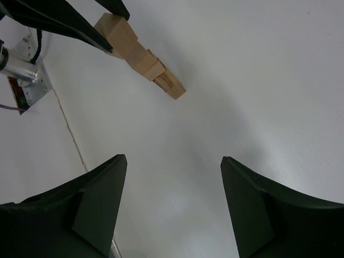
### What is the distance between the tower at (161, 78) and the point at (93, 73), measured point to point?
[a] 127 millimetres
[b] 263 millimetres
[b] 263 millimetres

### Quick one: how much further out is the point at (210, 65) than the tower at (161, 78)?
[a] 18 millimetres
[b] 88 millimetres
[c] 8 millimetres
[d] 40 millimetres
[b] 88 millimetres

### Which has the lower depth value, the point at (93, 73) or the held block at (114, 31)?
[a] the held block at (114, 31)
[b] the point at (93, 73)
[a] the held block at (114, 31)

